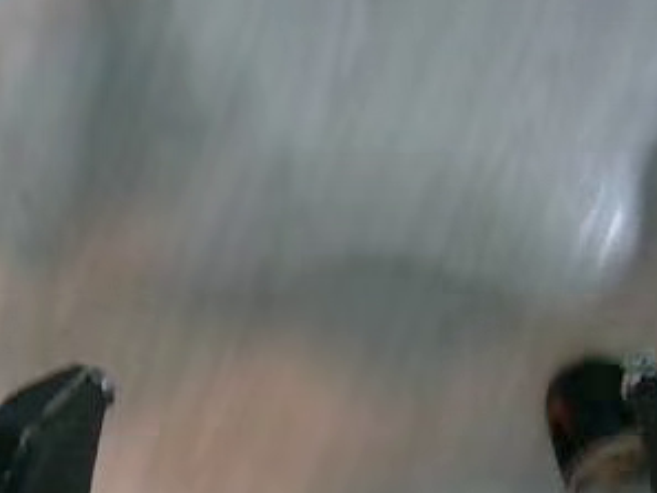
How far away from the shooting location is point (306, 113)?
2.114 feet

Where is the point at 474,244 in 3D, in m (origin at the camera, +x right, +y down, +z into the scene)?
(0.103, -0.001, 0.643)

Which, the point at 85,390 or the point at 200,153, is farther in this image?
the point at 200,153

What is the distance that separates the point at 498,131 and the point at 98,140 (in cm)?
29.0

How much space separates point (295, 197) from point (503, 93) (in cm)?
16.2

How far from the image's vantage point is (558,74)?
0.62 meters

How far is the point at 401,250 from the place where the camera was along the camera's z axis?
64.7 cm

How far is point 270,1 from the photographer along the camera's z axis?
641mm

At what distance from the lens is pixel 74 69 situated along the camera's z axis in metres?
0.66

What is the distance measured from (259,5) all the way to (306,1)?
0.109ft

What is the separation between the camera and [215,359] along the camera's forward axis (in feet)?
2.19

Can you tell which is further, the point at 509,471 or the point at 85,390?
the point at 509,471

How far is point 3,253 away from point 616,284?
451 mm

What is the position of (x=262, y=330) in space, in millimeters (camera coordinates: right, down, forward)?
(-49, 62, 661)

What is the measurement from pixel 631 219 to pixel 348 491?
0.28m

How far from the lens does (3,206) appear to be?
68.0 cm

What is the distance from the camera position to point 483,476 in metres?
0.66

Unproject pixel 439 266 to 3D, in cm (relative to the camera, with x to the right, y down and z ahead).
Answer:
(7.8, 1.4, 64.6)

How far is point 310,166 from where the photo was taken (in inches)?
25.47

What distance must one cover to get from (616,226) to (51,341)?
1.381 feet
